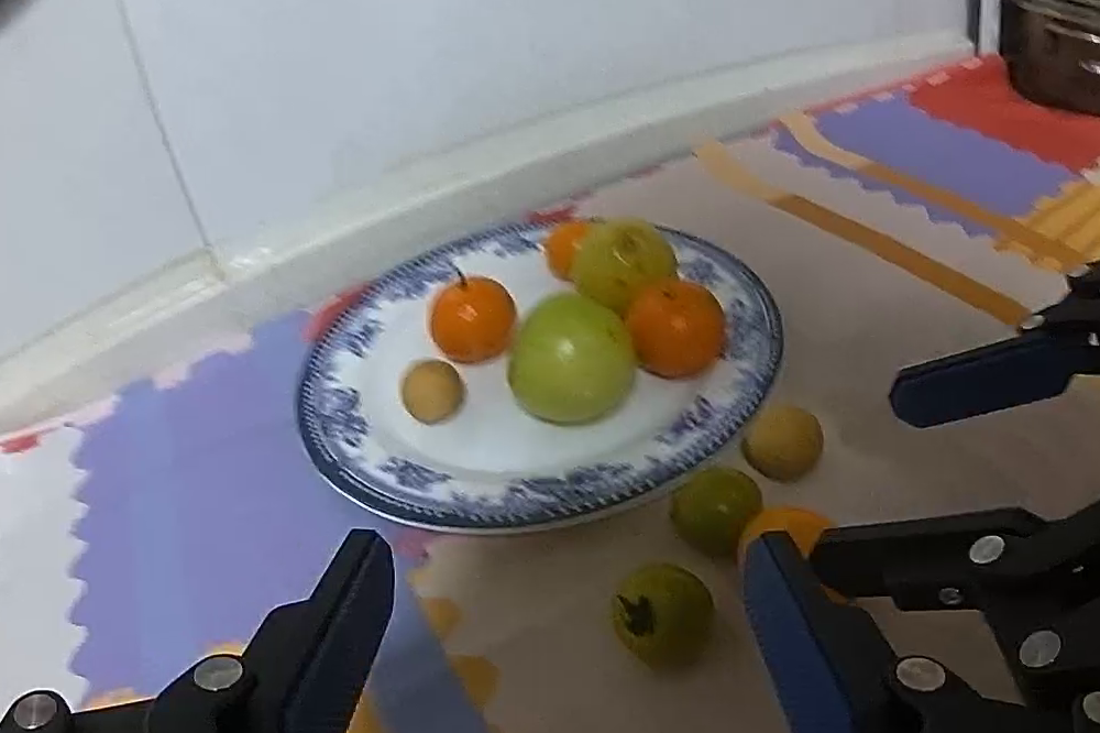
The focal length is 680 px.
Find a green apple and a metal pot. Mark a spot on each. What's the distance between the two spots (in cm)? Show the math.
Green apple: pixel (571, 368), depth ≈ 24.9 cm
Metal pot: pixel (1078, 54), depth ≈ 44.1 cm
Gap in the image plane ≈ 55.3 cm
Depth gap = 44.1 − 24.9 = 19.2 cm
Total distance = √(gap in the image plane² + depth gap²) = √(55.3² + 19.2²) = 58.5 cm
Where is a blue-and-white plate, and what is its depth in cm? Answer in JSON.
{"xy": [492, 467], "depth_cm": 25.9}
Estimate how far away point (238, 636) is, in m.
0.211
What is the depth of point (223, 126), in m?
0.309
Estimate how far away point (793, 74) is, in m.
0.474
